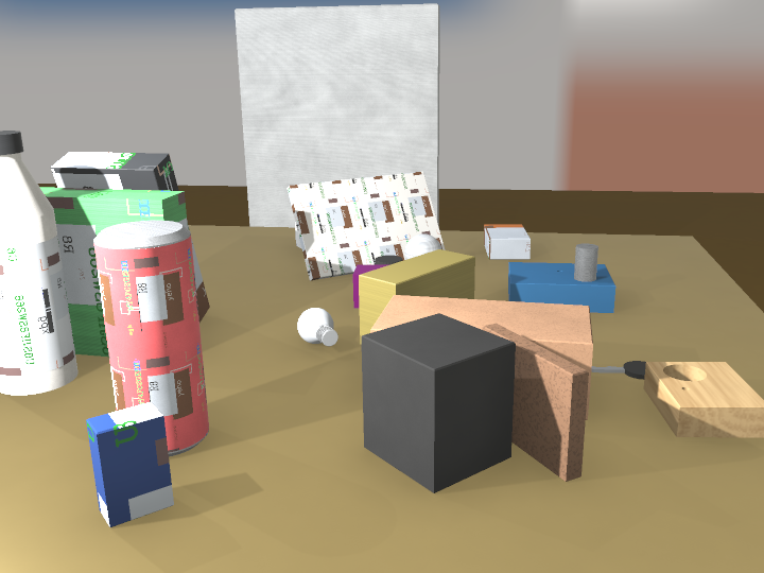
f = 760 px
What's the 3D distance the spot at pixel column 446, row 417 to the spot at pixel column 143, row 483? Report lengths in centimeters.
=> 16
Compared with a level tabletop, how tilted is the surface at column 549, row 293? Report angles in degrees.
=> 90
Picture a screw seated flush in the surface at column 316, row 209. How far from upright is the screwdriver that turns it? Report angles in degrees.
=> 60
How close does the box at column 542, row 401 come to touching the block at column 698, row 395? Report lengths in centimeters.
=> 8
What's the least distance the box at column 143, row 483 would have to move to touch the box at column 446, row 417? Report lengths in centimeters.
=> 12
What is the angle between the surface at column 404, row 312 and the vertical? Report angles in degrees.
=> 90
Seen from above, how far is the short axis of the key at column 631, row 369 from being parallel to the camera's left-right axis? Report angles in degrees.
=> 78
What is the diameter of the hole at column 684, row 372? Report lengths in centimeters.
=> 3
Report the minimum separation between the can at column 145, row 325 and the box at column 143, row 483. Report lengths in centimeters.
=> 3
